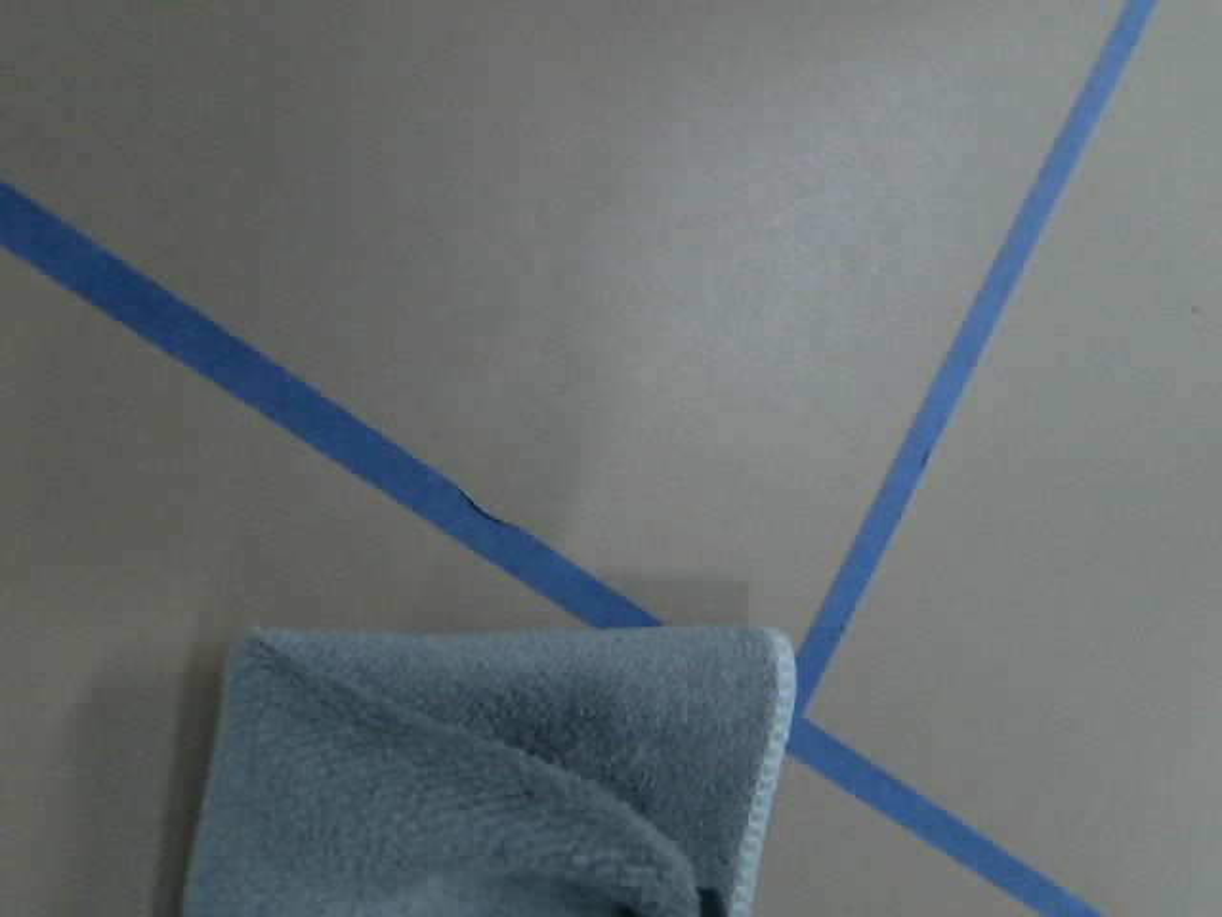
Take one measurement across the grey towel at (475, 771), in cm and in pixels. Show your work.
Actual size ~ 12.4 cm
Edge pixels: (210, 771), (776, 771)
Size in the image = 776 - 210 = 566 px
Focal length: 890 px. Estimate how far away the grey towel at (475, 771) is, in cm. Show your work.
Distance from the camera = focal length * actual size / size in the image = 890 * 12.4 / 566 = 19.5 cm
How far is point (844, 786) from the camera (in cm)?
23.8
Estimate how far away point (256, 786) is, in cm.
17.1
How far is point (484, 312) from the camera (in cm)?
19.9
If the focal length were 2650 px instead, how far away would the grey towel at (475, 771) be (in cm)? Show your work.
Distance from the camera = focal length * actual size / size in the image = 2650 * 12.4 / 566 = 58.1 cm
